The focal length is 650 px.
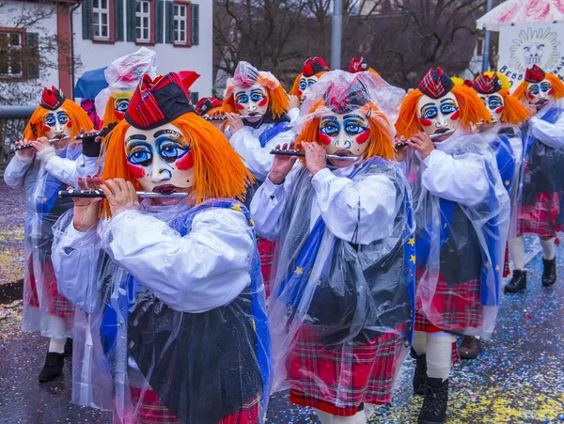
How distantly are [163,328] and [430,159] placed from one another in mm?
1722

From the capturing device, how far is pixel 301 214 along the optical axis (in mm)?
2604

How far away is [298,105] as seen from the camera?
5.50m

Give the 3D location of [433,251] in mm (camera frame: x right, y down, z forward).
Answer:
(744, 193, 3164)

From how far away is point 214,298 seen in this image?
178 cm

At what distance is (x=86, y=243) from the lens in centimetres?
201

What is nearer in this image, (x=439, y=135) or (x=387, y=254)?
(x=387, y=254)

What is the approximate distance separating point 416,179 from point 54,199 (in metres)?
2.01

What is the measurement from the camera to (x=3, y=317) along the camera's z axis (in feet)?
15.0

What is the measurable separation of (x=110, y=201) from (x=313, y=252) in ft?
2.98

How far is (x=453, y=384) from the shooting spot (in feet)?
12.1

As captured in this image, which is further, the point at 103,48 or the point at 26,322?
the point at 103,48

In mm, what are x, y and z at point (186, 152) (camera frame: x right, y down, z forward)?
(-287, -178, 1940)

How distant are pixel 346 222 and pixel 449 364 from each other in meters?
1.25

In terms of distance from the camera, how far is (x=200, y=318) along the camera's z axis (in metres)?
1.85

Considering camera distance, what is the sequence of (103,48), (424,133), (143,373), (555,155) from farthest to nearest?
(103,48)
(555,155)
(424,133)
(143,373)

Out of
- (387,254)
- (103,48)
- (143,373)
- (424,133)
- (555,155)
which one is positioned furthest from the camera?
(103,48)

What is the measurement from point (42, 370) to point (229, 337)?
218 cm

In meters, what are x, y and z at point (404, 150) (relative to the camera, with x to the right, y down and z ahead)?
(0.63, -0.32, 3.34)

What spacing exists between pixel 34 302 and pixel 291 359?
183 cm

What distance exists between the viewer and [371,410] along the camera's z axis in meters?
2.85

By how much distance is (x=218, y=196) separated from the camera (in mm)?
1943

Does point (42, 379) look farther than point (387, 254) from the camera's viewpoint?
Yes
